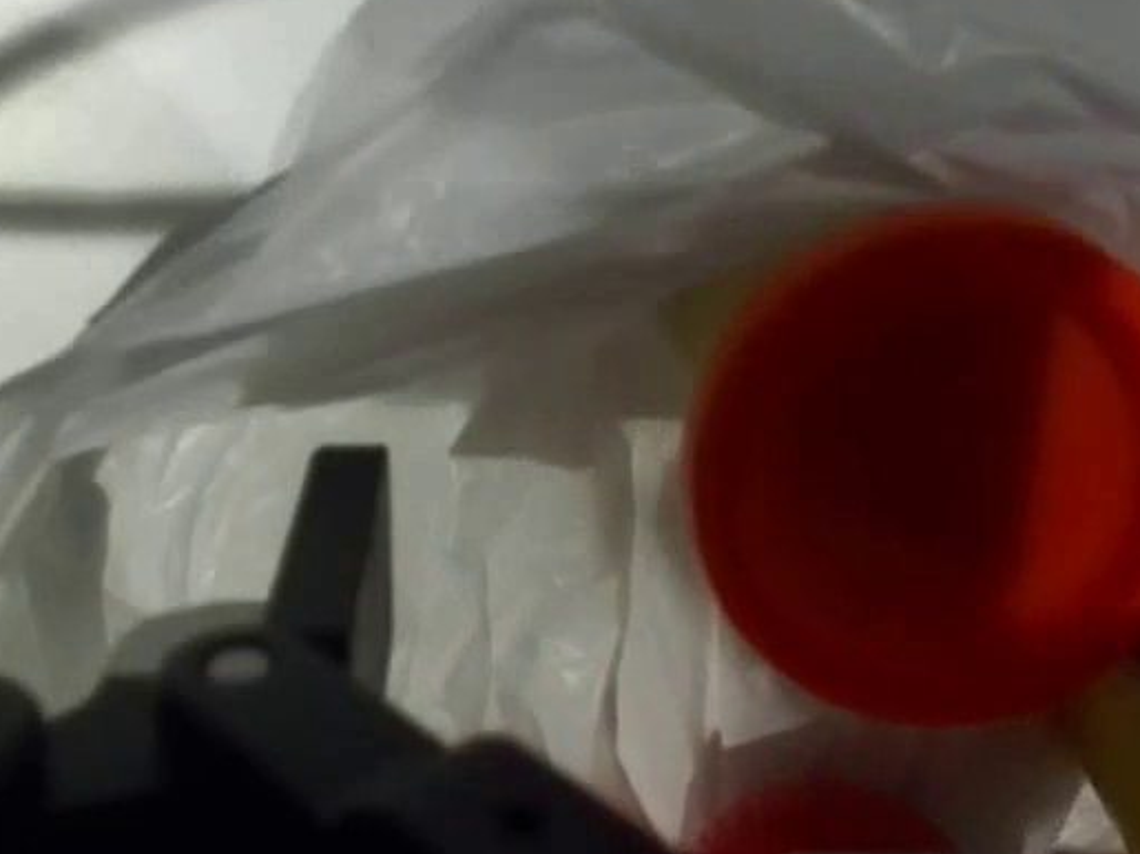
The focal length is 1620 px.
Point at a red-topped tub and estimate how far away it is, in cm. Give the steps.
Pixel: (952, 470)
Edge pixels: (772, 666), (1122, 264)
Apparent size = √((1122 − 772)² + (666 − 264)²) = 533 px
Physical size ≈ 5.2 cm
Depth = focal length × physical size ÷ apparent size = 1620 × 5.2 ÷ 533 = 15.8 cm
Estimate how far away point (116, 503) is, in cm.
20.5
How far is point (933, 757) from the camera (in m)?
0.218
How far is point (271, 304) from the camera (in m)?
0.159
